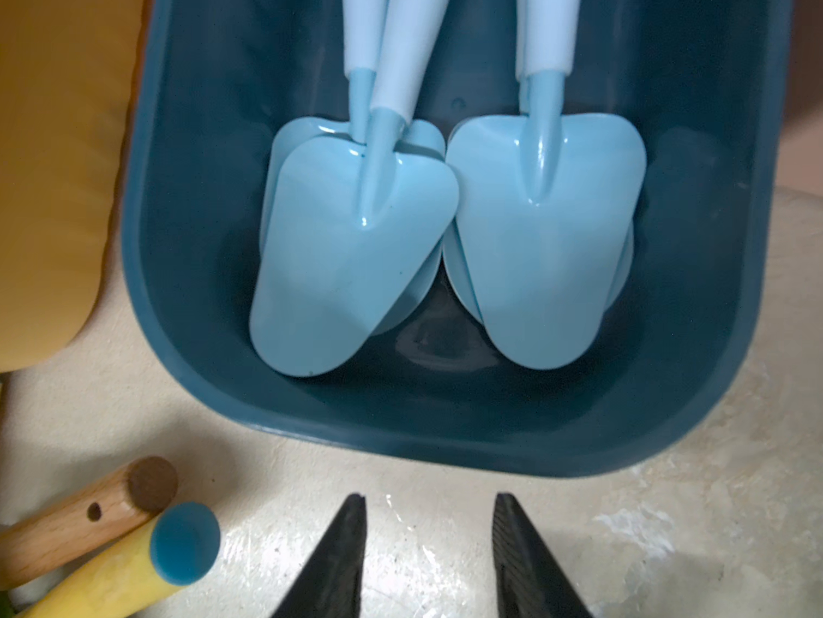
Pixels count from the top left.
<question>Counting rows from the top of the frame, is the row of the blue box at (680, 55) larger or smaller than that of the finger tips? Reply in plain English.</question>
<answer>The row number is smaller for the blue box at (680, 55).</answer>
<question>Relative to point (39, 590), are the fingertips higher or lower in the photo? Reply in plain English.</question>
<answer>In the photo, the fingertips appear higher than point (39, 590).</answer>
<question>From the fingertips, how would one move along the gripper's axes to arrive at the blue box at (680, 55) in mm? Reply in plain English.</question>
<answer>You'd move 84 mm right, 106 mm up and 87 mm forward.</answer>
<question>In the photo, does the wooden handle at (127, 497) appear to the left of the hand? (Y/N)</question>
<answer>Y.</answer>
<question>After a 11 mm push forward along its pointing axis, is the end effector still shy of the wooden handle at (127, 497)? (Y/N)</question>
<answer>Y.</answer>
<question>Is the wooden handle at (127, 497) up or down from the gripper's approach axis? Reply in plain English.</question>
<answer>In gripper coordinates, the vertical direction toward the wooden handle at (127, 497) is down.</answer>
